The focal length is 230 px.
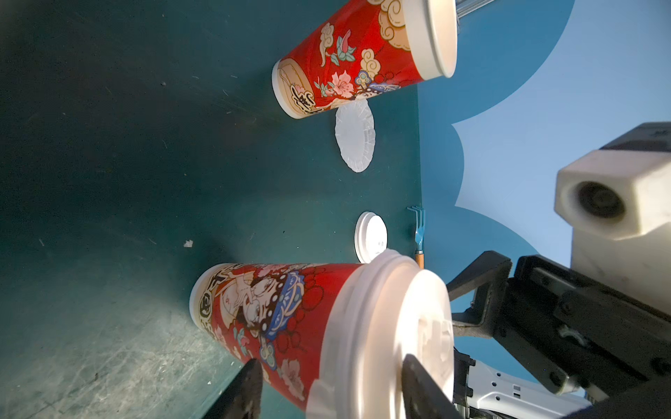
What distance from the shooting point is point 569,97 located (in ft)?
1.703

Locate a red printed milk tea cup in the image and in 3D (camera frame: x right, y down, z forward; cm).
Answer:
[276, 308], at (-2.9, 4.1, 12.3)

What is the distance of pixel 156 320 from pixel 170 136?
0.132m

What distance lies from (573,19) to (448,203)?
0.434 m

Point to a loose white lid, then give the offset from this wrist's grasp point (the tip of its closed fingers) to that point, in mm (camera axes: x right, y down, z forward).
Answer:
(369,237), offset (66, -30, 305)

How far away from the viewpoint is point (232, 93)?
22.2 cm

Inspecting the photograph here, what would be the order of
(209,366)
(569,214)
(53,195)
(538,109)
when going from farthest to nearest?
(538,109), (209,366), (53,195), (569,214)

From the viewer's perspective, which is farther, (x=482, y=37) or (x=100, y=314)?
(x=482, y=37)

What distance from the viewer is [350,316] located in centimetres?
8.9

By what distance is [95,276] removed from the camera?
0.151 m

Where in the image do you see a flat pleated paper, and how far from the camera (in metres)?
[355,135], 0.382 metres

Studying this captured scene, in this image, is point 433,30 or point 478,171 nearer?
point 433,30

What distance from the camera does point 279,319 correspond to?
0.118 metres

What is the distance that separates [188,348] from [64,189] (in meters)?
0.135

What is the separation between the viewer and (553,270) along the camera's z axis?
163mm

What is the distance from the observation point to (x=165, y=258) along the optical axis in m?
0.181

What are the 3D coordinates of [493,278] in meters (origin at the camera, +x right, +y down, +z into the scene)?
(0.122, 0.037, 0.176)

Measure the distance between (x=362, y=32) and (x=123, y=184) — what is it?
203 millimetres

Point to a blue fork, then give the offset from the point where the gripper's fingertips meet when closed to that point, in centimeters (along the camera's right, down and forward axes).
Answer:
(419,228), offset (22.4, -4.1, 50.3)

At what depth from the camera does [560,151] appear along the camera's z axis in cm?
53.9

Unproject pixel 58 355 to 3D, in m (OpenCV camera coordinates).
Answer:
(-0.163, 0.072, 0.139)
